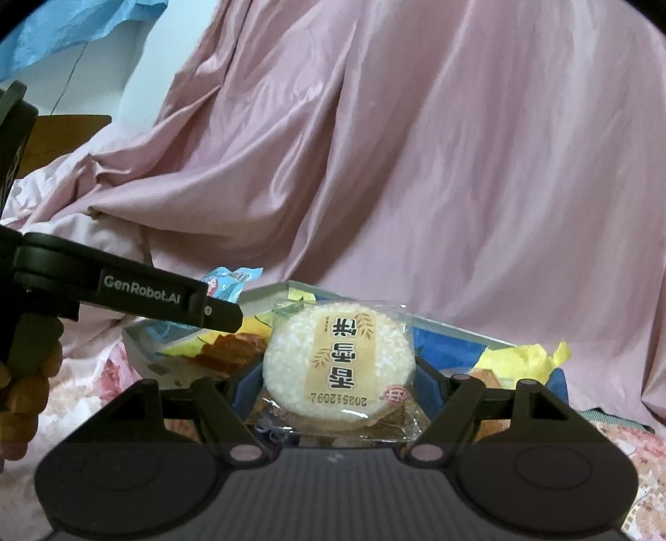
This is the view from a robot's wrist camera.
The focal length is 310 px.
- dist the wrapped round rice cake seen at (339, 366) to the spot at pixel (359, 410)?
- About 2 cm.
